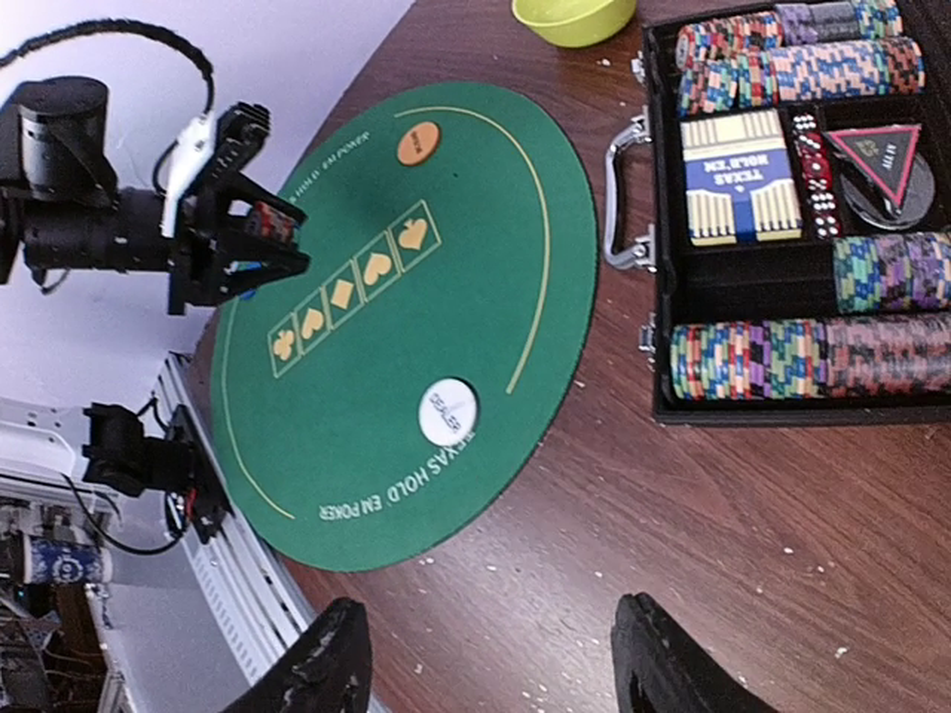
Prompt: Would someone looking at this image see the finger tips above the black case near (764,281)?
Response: No.

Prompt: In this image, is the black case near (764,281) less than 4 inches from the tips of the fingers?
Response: No.

